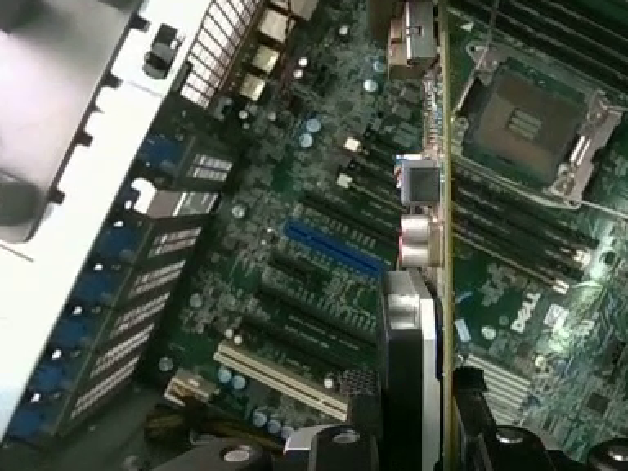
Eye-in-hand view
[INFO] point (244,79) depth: 368 millimetres
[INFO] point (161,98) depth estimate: 238 millimetres
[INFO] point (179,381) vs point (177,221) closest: point (177,221)
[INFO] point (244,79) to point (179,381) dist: 174 millimetres
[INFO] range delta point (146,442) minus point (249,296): -53 millimetres
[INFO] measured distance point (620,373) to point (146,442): 272 millimetres
